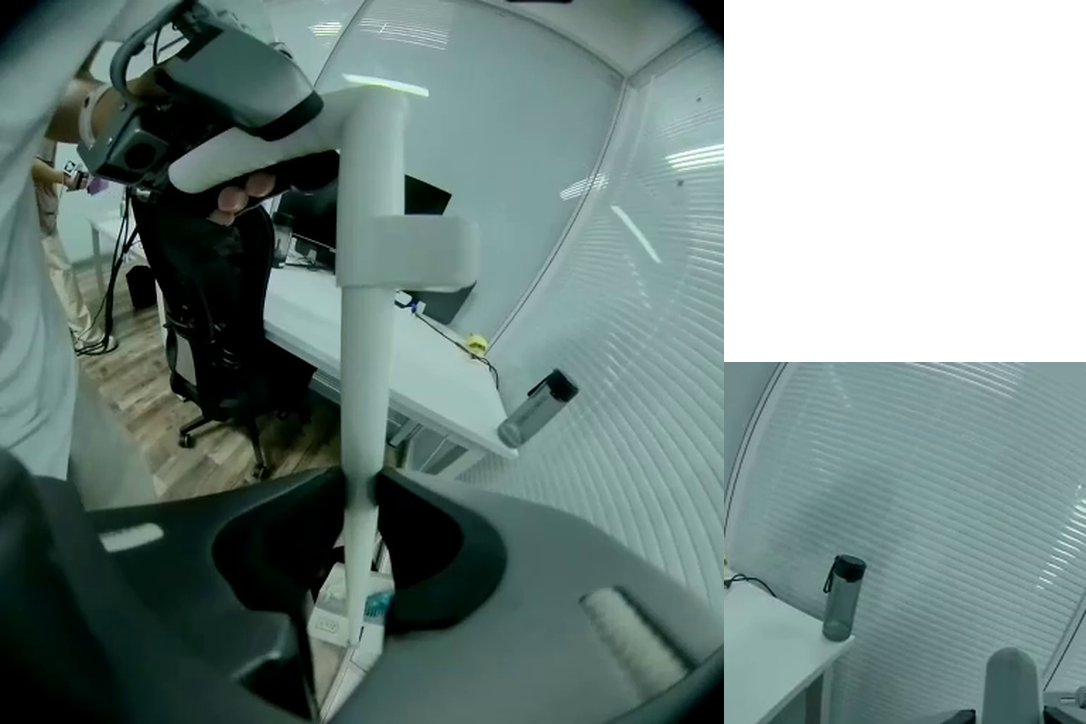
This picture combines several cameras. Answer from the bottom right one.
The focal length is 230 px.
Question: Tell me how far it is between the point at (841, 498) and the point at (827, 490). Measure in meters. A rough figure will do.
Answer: Approximately 0.05 m.

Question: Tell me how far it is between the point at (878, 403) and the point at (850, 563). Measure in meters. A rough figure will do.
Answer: Approximately 0.45 m.

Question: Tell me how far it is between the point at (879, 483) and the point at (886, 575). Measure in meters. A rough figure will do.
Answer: Approximately 0.24 m.

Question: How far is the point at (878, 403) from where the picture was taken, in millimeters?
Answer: Approximately 679 mm.

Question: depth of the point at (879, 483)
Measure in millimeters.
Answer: Approximately 672 mm.

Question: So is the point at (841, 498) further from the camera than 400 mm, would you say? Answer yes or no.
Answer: Yes.

